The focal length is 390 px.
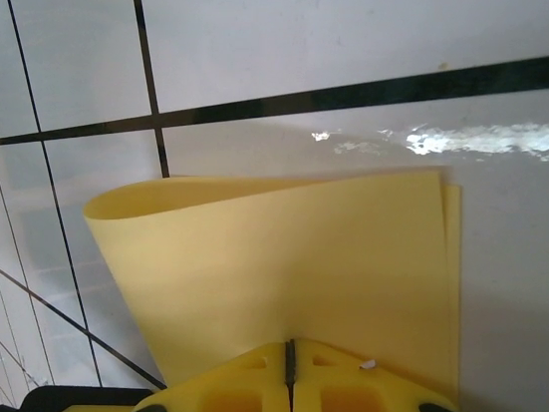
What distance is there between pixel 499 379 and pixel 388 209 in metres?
0.033

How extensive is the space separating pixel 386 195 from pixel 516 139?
21 mm

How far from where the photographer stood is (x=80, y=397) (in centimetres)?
12.2

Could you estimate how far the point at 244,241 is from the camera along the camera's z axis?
0.086m

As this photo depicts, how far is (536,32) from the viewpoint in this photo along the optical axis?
0.160ft

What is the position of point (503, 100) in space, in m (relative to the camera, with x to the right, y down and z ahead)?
(0.031, -0.014, 0.053)

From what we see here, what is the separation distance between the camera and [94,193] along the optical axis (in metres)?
0.153

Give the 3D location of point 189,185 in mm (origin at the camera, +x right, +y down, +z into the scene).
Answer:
(-22, -5, 103)

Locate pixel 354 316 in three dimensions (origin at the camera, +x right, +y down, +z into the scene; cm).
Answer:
(1.6, 2.2, 7.7)

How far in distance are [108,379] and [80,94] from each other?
5.48 inches

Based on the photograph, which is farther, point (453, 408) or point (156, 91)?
point (156, 91)

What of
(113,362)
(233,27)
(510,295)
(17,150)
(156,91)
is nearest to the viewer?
(510,295)

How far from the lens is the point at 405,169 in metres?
0.065

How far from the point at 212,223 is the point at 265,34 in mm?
41

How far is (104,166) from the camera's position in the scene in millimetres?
142

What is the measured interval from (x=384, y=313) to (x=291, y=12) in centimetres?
5.9

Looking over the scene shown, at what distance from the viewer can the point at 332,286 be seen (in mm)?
78

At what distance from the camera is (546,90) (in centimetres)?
4.9

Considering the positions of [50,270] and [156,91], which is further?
[50,270]

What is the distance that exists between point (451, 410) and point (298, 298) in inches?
1.39

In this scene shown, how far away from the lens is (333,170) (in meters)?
0.075

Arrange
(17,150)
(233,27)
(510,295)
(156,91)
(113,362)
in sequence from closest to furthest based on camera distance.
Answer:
(510,295)
(233,27)
(156,91)
(113,362)
(17,150)

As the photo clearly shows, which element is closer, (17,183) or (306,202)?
(306,202)
